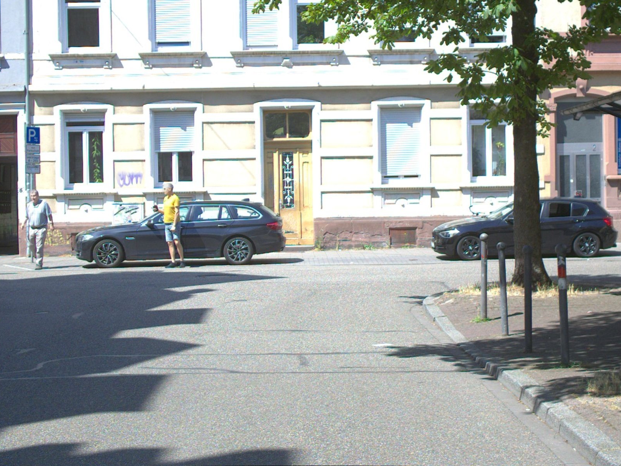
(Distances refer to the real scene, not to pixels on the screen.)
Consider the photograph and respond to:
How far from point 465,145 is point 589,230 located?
5.65 meters

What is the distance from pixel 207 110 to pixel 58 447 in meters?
27.0

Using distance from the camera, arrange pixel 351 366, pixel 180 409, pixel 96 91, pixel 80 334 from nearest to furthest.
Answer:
pixel 180 409
pixel 351 366
pixel 80 334
pixel 96 91

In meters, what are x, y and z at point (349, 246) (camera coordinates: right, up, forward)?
(1.03, -0.35, 35.02)

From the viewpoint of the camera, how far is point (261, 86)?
35.0 metres

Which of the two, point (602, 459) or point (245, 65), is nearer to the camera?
point (602, 459)

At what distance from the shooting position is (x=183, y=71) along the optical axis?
35.0 metres

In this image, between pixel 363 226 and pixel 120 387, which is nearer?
pixel 120 387

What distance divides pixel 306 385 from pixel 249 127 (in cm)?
2436

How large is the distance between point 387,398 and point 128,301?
397 inches

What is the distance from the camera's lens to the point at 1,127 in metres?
35.2

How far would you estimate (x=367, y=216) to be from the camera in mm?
35199

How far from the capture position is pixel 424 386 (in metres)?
11.0

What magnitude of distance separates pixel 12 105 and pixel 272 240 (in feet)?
29.7

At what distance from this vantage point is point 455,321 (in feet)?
52.5

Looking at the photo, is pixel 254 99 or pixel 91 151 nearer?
pixel 254 99

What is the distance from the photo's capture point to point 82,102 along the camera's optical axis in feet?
115

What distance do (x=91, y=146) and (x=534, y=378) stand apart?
97.9 ft

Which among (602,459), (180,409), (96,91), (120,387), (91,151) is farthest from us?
(91,151)

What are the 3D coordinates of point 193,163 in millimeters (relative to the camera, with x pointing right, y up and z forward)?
(-3491, 2052, 39705)

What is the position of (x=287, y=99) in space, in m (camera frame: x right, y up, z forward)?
(-0.60, 3.49, 35.05)

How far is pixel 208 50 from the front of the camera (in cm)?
3500

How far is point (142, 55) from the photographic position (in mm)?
35015
